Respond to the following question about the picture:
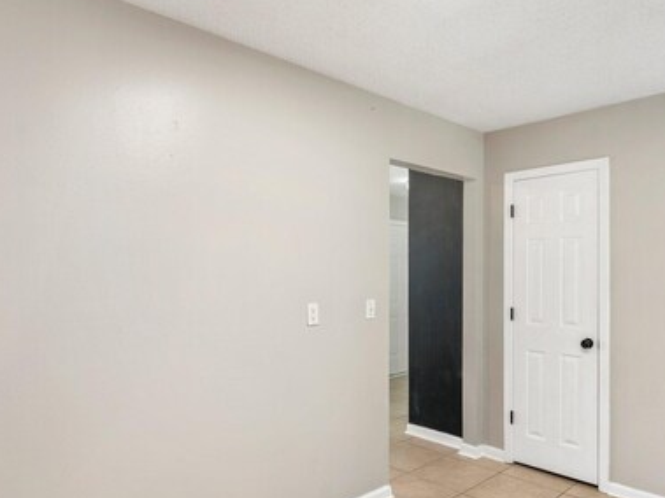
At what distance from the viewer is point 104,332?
6.67ft

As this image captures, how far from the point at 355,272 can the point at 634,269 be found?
177 cm

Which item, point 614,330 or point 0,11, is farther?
point 614,330

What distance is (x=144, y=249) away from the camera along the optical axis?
2158mm

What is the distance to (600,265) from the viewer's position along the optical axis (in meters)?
3.02

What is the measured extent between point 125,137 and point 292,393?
1444mm

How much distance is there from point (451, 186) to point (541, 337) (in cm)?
142

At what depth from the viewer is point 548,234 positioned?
3.32 metres

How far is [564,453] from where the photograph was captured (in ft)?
10.2

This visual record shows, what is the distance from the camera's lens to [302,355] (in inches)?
103

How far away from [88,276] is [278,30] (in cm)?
136

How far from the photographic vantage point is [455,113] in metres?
3.34

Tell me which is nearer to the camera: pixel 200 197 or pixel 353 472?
pixel 200 197

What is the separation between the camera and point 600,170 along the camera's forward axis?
306 cm

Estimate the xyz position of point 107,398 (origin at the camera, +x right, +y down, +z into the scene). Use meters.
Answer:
(-0.90, 0.62, 2.02)

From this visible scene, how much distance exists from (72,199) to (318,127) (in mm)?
1297

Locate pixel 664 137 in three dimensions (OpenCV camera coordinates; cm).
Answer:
(201, -67, 279)

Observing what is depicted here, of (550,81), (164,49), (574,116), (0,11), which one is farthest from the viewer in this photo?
(574,116)

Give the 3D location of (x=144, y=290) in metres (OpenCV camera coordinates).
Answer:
(-0.79, 0.18, 2.15)

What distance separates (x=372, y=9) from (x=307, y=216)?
106 centimetres

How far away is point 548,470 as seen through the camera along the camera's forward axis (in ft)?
10.5

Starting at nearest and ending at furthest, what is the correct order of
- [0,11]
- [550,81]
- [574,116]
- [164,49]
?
[0,11] → [164,49] → [550,81] → [574,116]
